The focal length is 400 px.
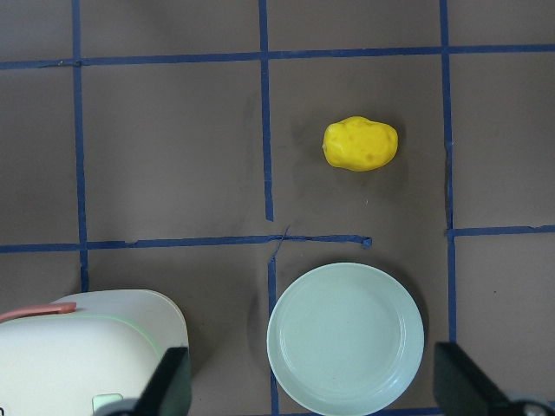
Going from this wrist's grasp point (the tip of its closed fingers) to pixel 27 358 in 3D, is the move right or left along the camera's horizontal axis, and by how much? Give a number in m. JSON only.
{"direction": "left", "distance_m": 0.232}

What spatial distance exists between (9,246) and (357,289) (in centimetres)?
46.0

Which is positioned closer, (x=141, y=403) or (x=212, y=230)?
(x=141, y=403)

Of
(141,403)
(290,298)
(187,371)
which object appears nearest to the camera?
(141,403)

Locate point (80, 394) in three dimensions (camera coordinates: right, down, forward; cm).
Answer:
(-17.5, 16.4, 34.6)

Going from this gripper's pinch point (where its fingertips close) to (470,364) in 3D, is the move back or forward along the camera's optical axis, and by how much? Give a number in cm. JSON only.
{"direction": "back", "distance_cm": 3.2}

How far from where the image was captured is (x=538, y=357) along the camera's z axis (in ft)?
1.77

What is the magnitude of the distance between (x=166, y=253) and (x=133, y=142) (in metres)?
0.15

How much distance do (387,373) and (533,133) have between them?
37.3cm

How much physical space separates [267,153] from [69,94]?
268 millimetres

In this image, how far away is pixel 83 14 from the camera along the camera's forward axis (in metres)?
0.52

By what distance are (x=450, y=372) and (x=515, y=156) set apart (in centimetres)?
48.8

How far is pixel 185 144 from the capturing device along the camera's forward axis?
52.4 cm

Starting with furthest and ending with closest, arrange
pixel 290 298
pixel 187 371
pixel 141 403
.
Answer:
pixel 290 298
pixel 187 371
pixel 141 403

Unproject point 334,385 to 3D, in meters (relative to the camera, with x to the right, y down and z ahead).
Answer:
(0.068, 0.238, 0.530)

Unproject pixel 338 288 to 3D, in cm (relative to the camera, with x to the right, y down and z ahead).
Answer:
(7.3, 10.8, 52.3)

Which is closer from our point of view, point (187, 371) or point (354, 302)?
point (187, 371)

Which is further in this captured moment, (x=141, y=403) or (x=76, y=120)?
(x=76, y=120)

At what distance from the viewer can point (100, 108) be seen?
52.1cm

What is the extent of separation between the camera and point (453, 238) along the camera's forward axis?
0.53m

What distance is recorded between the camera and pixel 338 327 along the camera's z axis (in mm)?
528

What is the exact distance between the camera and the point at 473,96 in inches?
20.80

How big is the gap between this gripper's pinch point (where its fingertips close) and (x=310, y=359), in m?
0.40

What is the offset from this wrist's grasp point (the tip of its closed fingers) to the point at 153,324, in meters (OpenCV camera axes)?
(-0.141, 0.061, 0.247)

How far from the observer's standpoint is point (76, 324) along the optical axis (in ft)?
1.18

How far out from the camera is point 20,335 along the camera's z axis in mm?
353

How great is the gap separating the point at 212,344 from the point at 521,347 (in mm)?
415
